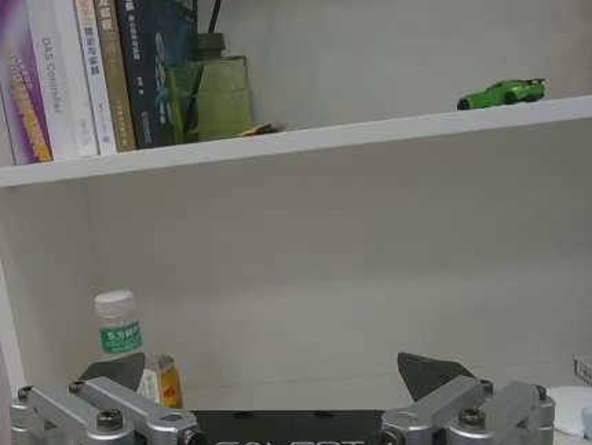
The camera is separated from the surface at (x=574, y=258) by 0.746m.
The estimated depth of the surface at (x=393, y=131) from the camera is 0.483m.
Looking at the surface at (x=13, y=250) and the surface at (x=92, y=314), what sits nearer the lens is the surface at (x=13, y=250).
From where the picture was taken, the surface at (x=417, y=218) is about 0.738m away.
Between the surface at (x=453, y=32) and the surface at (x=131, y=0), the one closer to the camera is the surface at (x=131, y=0).
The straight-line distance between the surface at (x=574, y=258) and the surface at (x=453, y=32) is 0.335m.
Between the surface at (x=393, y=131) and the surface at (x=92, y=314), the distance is 0.470m.
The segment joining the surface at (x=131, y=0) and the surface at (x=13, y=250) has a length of 0.276m.
